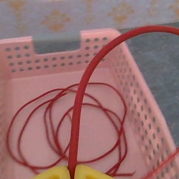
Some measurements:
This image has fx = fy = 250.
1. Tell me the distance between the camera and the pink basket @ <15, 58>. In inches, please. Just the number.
16.2
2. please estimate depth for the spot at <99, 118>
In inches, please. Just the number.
15.8
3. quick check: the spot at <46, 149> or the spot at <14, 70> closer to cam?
spot at <46, 149>
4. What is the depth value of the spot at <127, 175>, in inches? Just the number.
13.5
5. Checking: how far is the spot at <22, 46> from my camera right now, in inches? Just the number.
15.7
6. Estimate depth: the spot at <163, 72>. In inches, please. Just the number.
18.9
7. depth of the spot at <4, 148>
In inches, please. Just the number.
13.4
